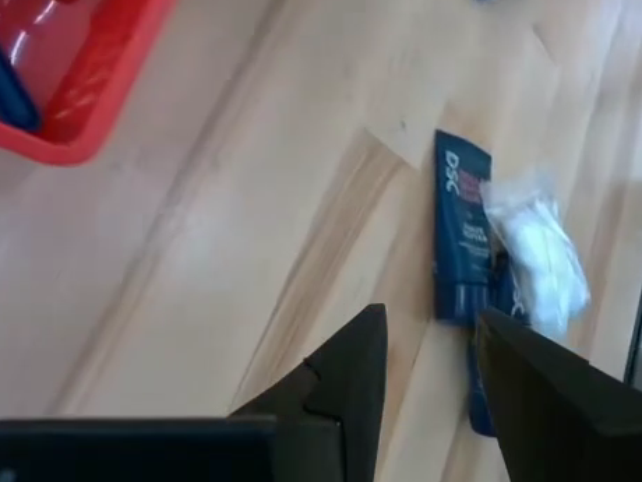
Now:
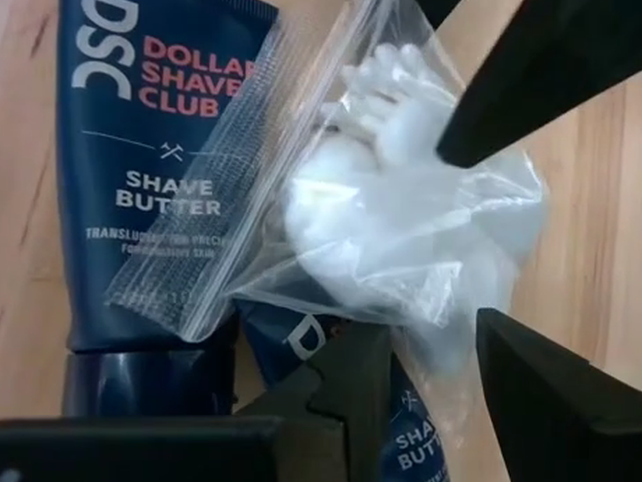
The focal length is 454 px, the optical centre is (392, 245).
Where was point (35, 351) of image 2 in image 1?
[404, 280]
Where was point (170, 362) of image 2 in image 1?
[472, 290]
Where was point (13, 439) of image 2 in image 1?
on the gripper
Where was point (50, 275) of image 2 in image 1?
[413, 252]
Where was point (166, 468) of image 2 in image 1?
on the gripper
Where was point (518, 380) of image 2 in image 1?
on the gripper
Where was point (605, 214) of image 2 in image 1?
[601, 290]
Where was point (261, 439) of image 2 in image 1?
on the gripper
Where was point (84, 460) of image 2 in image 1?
on the gripper
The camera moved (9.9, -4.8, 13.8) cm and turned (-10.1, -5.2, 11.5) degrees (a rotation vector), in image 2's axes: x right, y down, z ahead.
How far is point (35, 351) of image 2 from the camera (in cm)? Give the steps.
Same point in image 1: (404, 280)
Lens distortion: small
Without the rotation = (404, 280) rotated by (10.1, 5.2, -11.5) degrees = (444, 193)
Shift in x = 444 − 35 = 409 px
Pixels from centre = 444 − 392 = 52 px
Depth = (focal length × move right − pixels from centre × move ahead) / shift = (454 × 9.9 − 52 × 13.8) / 409 = (4494.6 − 717.6) / 409 = 3777 / 409 = 9.2 cm
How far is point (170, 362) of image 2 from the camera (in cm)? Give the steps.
Same point in image 1: (472, 290)
Lens distortion: small
Without the rotation = (472, 290) rotated by (10.1, 5.2, -11.5) degrees = (515, 189)
Shift in x = 515 − 170 = 345 px
Pixels from centre = 515 − 392 = 123 px
Depth = (focal length × move right − pixels from centre × move ahead) / shift = (454 × 9.9 − 123 × 13.8) / 345 = (4494.6 − 1697.4) / 345 = 2797.2 / 345 = 8.1 cm
